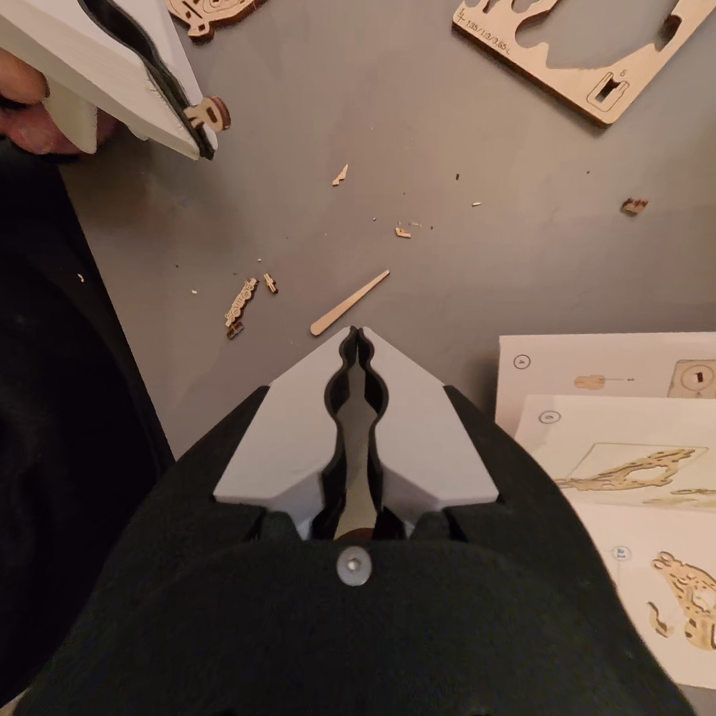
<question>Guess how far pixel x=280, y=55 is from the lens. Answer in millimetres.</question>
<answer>162 mm from the camera.</answer>
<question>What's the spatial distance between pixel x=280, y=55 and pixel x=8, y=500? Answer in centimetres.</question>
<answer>I get 27.5 cm.</answer>
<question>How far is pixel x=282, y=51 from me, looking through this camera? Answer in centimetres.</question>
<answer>16.2 cm from the camera.</answer>
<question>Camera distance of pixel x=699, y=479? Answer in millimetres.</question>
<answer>114 mm or so.</answer>
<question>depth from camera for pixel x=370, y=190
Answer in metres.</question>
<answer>Around 0.159 m.</answer>
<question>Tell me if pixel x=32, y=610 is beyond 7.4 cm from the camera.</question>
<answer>Yes</answer>
